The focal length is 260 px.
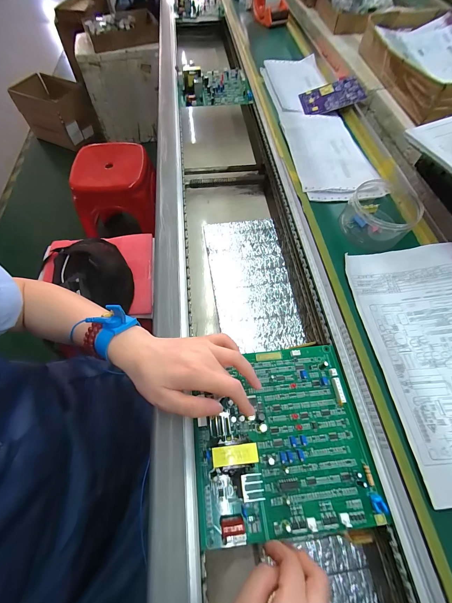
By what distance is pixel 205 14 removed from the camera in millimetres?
947

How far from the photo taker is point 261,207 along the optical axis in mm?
604

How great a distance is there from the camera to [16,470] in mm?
218

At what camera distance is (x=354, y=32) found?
69.7 cm

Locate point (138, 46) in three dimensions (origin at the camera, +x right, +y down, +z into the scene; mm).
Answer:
(-482, -1414, 1279)

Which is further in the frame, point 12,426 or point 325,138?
point 325,138

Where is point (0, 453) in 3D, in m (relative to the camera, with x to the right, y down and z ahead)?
(-0.180, 0.119, 0.208)

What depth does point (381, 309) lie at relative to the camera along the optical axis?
1.199ft

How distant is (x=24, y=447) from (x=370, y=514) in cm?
33.5

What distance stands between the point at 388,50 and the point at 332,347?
2.139 ft

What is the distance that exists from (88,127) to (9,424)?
194.4cm

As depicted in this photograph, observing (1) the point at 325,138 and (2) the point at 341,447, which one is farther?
(1) the point at 325,138

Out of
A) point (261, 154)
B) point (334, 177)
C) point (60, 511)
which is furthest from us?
point (261, 154)

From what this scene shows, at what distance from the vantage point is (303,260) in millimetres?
417

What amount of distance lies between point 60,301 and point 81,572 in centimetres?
30.4

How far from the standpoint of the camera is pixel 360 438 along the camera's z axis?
31.6 centimetres

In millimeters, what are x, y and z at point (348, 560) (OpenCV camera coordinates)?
(144, 304, 348)

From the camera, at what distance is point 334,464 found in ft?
0.993

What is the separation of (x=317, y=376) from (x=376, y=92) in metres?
0.658

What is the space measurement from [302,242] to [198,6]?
1242mm

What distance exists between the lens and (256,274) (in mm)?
506

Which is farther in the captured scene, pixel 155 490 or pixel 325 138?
pixel 325 138

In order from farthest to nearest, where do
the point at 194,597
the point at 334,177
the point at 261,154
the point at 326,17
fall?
the point at 326,17
the point at 261,154
the point at 334,177
the point at 194,597
